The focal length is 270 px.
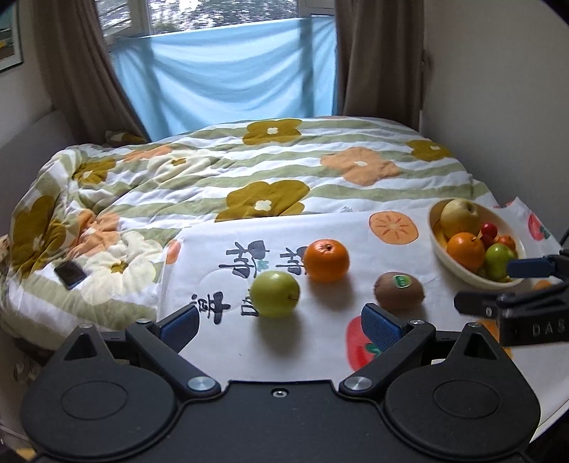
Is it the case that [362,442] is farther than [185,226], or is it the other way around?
[185,226]

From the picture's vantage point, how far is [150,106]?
4.298ft

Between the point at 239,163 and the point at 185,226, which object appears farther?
the point at 239,163

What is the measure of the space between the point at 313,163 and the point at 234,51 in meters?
0.925

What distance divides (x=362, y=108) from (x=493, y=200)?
0.954 meters

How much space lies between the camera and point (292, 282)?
284mm

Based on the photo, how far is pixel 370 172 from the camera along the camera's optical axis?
854mm

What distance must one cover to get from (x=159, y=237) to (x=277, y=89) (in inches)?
45.96

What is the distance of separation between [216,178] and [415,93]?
4.028 feet

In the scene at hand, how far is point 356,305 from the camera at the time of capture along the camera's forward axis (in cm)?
30.3

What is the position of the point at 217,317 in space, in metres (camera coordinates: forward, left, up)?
(0.301, 0.074, -0.084)

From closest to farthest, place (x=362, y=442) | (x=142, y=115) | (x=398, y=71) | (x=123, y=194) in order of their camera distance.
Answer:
(x=362, y=442) < (x=123, y=194) < (x=398, y=71) < (x=142, y=115)

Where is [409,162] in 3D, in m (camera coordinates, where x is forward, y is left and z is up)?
(0.914, -0.507, 0.331)

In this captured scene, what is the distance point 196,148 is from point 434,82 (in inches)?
50.81

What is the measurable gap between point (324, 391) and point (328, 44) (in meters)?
1.684

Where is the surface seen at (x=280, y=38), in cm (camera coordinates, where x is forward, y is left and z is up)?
(115.6, -0.1, 116.9)

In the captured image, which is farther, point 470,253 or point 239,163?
point 239,163

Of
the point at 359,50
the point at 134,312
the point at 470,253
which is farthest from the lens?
the point at 359,50

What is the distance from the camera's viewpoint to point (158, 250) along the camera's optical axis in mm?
664

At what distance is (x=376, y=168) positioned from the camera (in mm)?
877

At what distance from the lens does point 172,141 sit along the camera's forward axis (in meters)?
1.113

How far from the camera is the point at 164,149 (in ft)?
3.410

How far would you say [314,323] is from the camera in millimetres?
291
